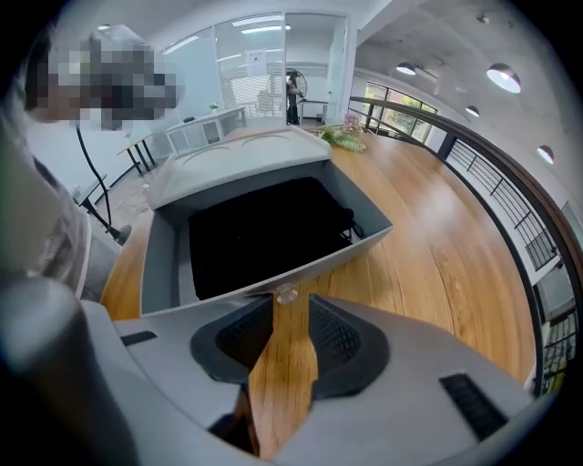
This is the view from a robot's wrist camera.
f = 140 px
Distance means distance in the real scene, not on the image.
From the point at (x=255, y=147) to the point at (x=184, y=251) it is 19.0 cm.
The depth at the point at (x=234, y=146) is 20.5 cm.
For the point at (x=404, y=124) versus the point at (x=255, y=147), closer to the camera is the point at (x=255, y=147).
The real-world distance between the point at (x=404, y=124) and the point at (x=231, y=135) is approximately 684.3 cm.
The distance from the camera to the point at (x=404, y=233) exceeds that to the point at (x=391, y=300) by 5.6 cm.
